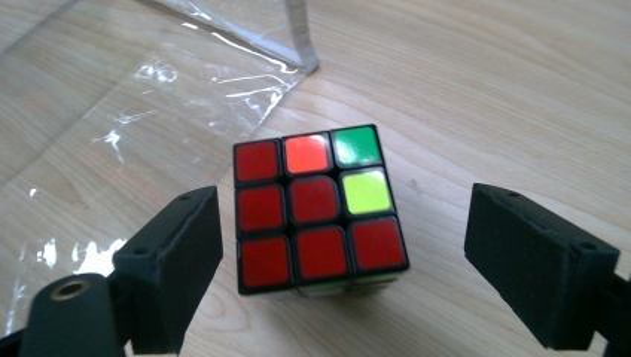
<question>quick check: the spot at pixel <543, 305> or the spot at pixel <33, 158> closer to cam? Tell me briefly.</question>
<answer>the spot at pixel <543, 305></answer>
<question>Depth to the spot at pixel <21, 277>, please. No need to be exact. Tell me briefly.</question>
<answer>Close to 163 millimetres.</answer>
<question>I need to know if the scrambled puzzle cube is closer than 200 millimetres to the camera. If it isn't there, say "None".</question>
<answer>yes</answer>
